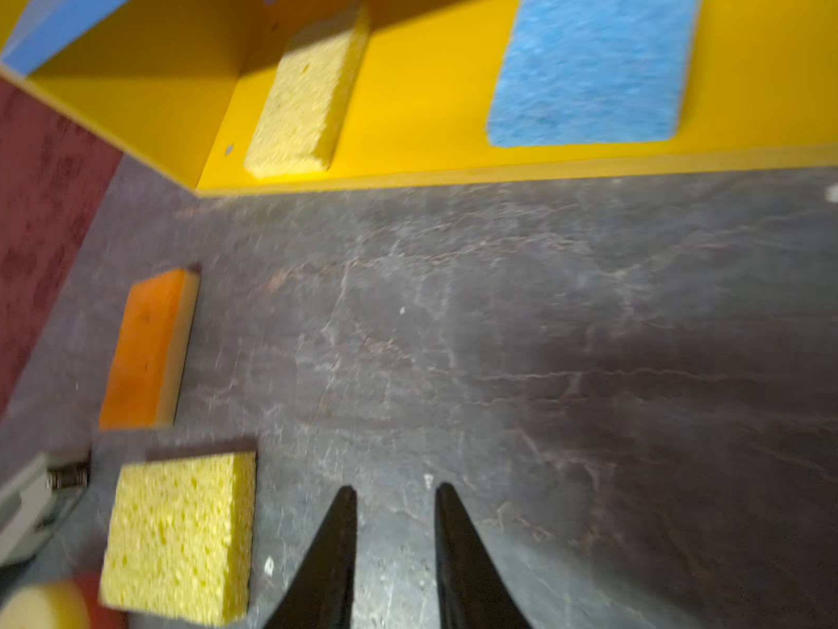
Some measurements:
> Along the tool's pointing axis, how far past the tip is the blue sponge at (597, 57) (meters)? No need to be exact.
Approximately 0.12 meters.
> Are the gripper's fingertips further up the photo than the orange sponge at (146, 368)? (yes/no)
No.
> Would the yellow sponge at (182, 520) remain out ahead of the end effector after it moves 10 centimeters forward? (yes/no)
No.
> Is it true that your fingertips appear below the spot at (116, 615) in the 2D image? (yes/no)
No.
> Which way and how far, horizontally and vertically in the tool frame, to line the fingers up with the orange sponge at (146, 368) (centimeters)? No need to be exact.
18 centimeters left / 7 centimeters down.
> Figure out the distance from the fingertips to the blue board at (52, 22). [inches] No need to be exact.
Approximately 10 inches.
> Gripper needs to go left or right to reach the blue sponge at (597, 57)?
Right.
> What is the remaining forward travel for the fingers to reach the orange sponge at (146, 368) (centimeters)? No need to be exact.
Approximately 16 centimeters.
